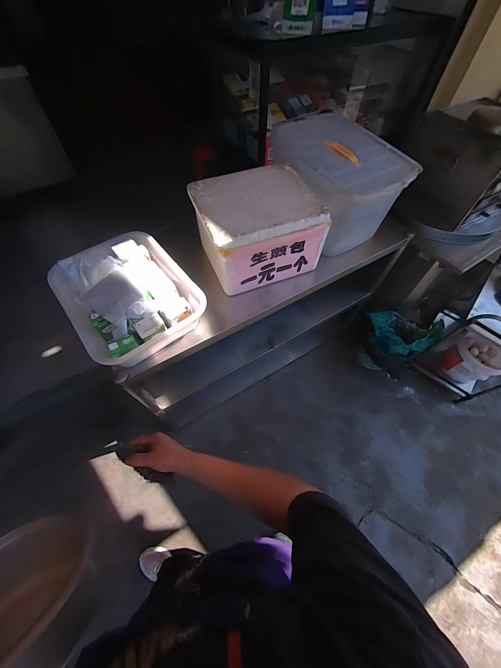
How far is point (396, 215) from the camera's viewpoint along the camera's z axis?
1.14 meters

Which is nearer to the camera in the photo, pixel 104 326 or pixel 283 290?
pixel 104 326

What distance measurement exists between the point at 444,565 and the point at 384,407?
0.66 metres

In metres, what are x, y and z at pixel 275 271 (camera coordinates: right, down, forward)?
(0.082, -0.199, 0.822)

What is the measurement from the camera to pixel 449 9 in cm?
111.9

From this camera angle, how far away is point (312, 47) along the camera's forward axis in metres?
1.20

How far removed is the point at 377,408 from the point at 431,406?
33.2 cm

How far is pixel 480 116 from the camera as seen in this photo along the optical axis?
0.88m

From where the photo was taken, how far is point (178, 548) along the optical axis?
3.545 feet

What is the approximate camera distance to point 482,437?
1358mm

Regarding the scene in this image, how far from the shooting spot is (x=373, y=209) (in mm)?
875

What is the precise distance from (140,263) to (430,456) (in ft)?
5.17

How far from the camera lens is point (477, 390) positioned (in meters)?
1.44

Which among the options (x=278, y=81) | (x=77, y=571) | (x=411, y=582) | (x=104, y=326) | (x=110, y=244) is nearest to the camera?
(x=77, y=571)

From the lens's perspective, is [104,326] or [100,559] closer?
[104,326]

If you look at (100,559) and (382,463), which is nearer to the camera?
(100,559)

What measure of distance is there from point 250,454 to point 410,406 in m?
0.92

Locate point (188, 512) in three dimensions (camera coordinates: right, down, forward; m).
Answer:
(-0.275, 0.793, 1.140)

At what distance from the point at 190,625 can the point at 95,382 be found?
1.38 meters

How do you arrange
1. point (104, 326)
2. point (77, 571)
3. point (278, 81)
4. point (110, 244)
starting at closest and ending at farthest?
point (77, 571) → point (104, 326) → point (110, 244) → point (278, 81)

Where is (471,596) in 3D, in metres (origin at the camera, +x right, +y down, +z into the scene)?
(0.904, 1.073, 1.049)

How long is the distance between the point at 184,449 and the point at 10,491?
1450mm

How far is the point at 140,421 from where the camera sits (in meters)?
1.40
